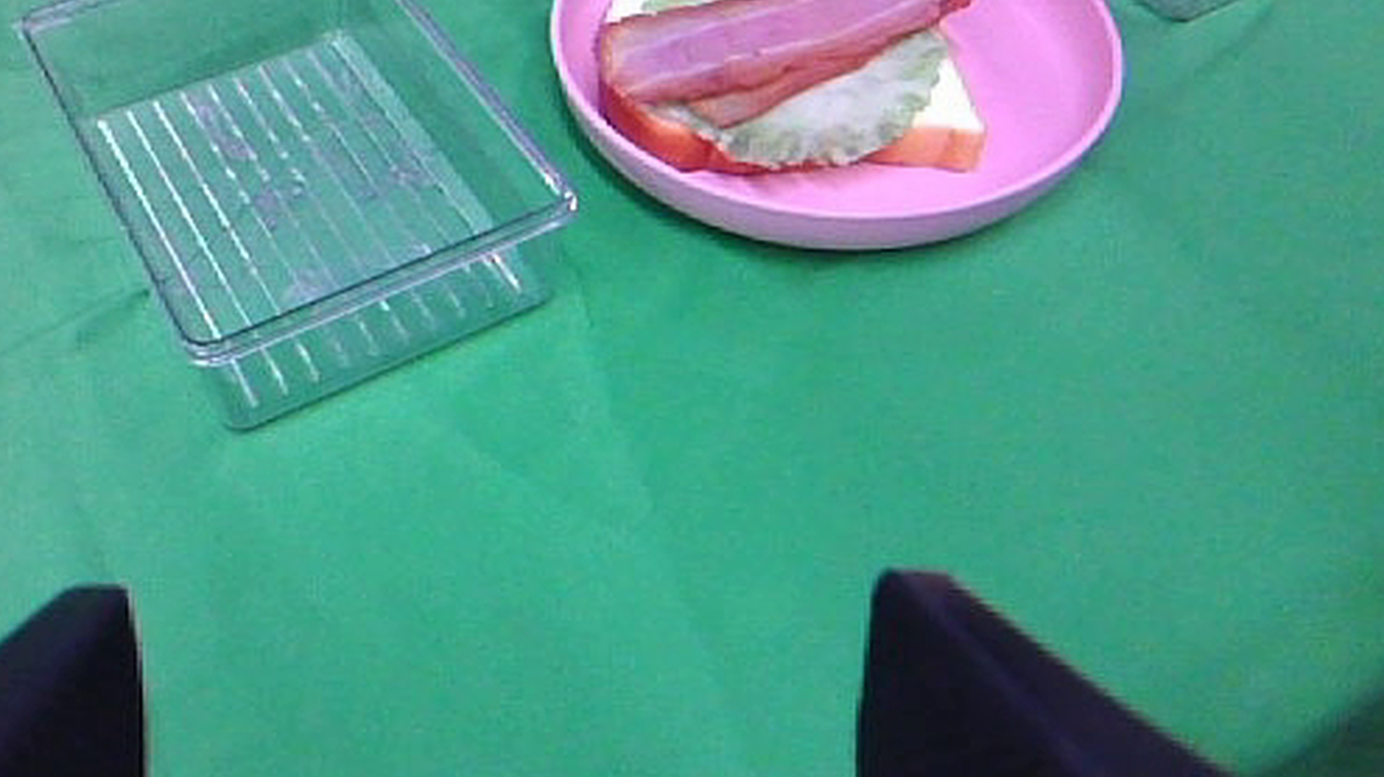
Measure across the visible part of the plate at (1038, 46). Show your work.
True span ≈ 20.7 cm
Edges: (554, 57), (1122, 57)
Apparent span = 1122 - 554 = 568 px
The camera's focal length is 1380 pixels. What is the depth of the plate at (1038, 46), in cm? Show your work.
Depth = focal length × true span / apparent span = 1380 × 20.7 / 568 = 50.3 cm
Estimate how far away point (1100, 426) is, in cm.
43.7
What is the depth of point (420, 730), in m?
0.376
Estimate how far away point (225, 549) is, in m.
0.415
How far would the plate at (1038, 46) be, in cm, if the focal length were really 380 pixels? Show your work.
Depth = focal length × true span / apparent span = 380 × 20.7 / 568 = 13.8 cm
